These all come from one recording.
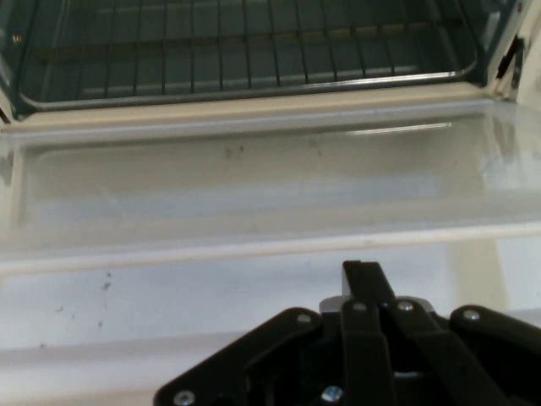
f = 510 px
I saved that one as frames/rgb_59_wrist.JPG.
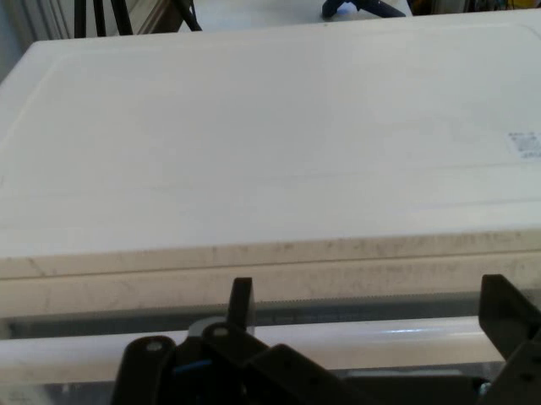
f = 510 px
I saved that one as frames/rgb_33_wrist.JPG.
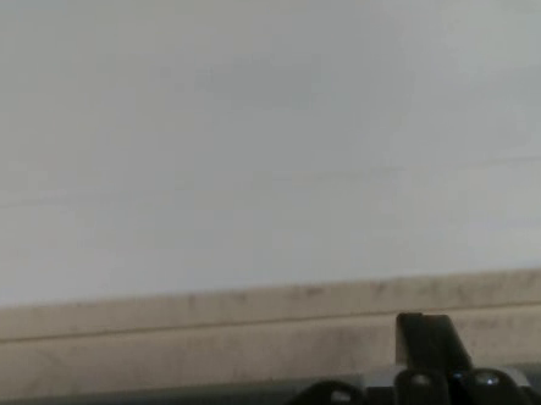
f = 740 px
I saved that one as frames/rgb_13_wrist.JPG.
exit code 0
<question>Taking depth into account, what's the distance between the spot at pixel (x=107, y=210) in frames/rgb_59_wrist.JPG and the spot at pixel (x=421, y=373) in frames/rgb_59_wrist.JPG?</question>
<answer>About 35 centimeters</answer>
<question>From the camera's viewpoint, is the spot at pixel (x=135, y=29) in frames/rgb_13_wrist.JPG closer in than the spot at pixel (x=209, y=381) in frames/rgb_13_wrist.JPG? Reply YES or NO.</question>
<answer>NO</answer>
